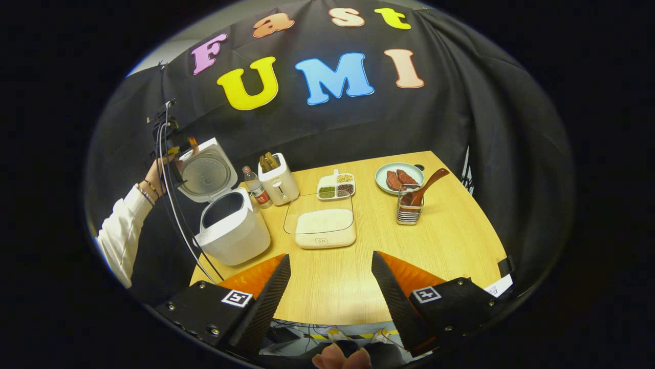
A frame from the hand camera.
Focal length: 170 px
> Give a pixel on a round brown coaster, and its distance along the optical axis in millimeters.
Not in the image.
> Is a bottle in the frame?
Yep.
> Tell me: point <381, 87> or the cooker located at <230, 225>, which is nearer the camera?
cooker located at <230, 225>
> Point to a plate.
<382, 176>
